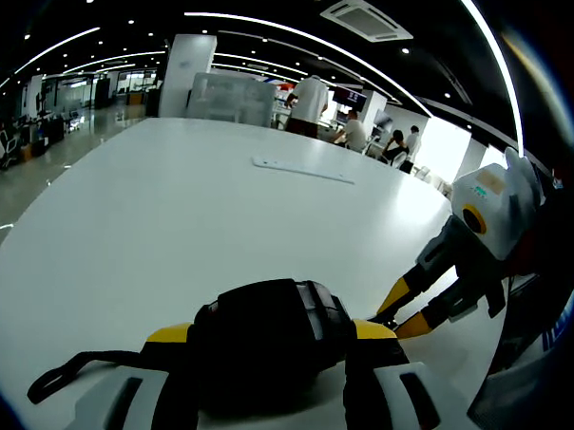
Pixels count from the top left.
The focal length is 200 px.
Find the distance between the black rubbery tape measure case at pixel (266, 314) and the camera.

0.073 m.

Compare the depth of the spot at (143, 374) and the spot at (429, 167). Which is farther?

The spot at (429, 167).

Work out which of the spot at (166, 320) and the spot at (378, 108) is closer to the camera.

The spot at (166, 320).

